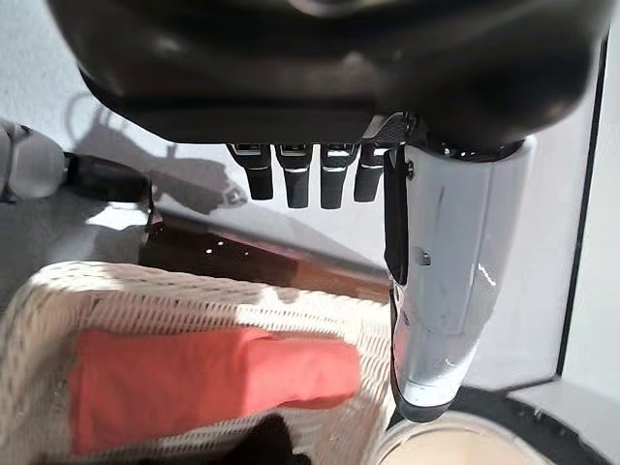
> 70 centimetres — is the dark brown box seen at (252, 258) closer than that to the camera? Write 1 for yes and 0 for no.
1
> Tell me the depth offset from the surface at (148, 318) to the surface at (382, 424).
Roughly 9.0 centimetres
> Camera-to-surface at (266, 442) range?
Roughly 32.6 centimetres
> Give the 3D distance separating the surface at (241, 449) and the dark brown box seen at (252, 258).
Roughly 19.6 centimetres
